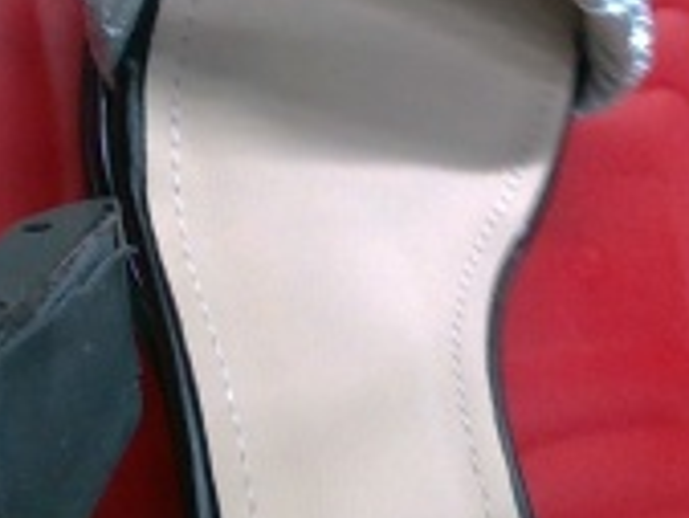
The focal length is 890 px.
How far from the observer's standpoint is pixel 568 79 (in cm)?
15.1

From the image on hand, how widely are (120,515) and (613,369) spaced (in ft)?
0.335

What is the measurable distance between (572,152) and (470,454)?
0.085 meters

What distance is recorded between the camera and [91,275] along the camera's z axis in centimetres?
9.0

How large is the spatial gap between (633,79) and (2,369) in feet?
0.400

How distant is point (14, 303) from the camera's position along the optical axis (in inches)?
3.15

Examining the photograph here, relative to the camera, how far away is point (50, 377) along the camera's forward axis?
82 millimetres

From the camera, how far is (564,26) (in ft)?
0.486

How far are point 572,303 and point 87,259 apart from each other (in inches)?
4.37

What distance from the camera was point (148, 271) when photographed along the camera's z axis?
0.103 m

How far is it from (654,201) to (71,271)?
0.465 ft

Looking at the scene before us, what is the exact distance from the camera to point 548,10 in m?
0.146

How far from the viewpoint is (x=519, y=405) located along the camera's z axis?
16.6 centimetres

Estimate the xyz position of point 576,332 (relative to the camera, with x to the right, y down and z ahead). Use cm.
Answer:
(4.7, 1.5, 17.5)

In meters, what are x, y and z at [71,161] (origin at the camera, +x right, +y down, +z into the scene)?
(-0.039, -0.014, 0.130)

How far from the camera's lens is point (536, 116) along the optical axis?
0.483ft

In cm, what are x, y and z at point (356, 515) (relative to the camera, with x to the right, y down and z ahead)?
(0.2, 3.0, 10.5)
